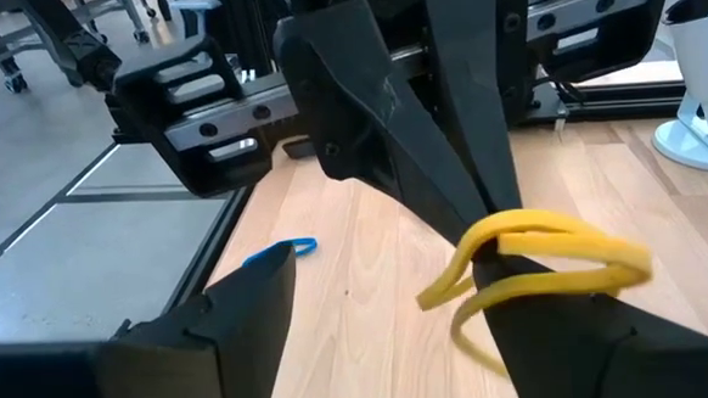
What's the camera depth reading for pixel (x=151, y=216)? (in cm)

191.1

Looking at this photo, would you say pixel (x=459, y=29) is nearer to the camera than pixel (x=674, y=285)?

yes

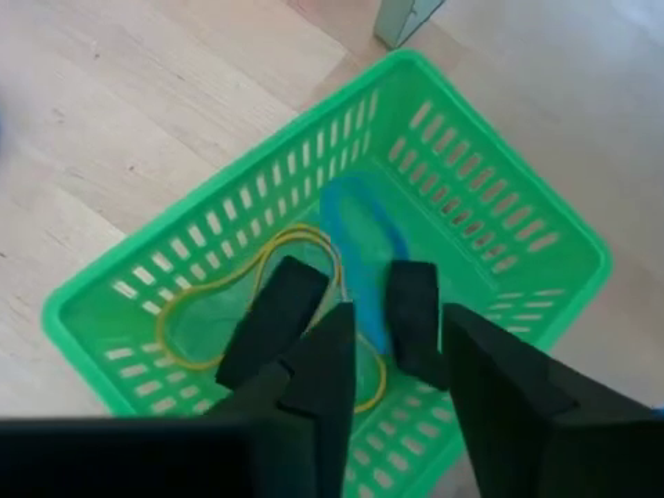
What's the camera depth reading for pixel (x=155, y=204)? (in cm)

20.0

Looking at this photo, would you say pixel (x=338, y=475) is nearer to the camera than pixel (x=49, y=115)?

yes

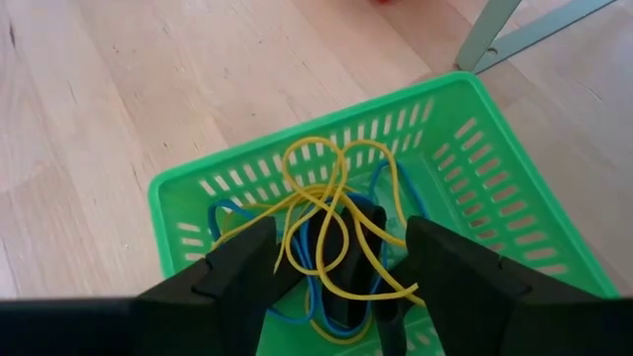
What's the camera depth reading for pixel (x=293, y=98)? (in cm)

21.3

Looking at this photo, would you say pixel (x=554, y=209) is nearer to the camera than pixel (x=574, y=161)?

yes

